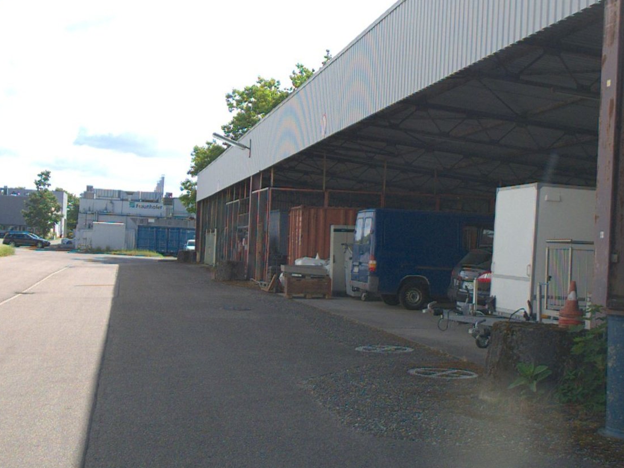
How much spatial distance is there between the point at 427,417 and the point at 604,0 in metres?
4.49

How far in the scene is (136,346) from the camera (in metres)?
13.0

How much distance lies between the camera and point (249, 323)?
1712 centimetres

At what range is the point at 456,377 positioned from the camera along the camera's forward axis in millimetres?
10799

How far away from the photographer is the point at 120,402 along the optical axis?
8.57 meters

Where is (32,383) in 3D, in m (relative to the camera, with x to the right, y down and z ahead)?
(-2.95, 1.50, 9.53)

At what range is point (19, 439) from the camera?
272 inches

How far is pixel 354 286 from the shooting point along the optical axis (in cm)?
2307

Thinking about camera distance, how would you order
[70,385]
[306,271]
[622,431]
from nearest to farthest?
[622,431] → [70,385] → [306,271]

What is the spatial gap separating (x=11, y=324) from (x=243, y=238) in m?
23.7

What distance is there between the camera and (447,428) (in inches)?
308

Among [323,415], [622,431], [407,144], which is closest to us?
[622,431]

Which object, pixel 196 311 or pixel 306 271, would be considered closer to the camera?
pixel 196 311

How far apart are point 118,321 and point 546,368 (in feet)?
31.6

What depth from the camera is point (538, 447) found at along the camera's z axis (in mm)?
7159

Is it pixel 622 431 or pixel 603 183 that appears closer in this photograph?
pixel 622 431

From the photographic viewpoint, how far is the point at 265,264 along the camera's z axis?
31.7m

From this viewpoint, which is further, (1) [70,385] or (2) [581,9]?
(2) [581,9]

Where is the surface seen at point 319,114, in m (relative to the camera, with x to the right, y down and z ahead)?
(0.18, -2.86, 23.13)

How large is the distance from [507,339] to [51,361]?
559 centimetres

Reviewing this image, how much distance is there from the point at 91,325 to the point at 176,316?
8.38 ft

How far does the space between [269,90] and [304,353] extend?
59.2 metres

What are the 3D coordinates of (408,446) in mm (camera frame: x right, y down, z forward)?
(732, 1547, 7079)
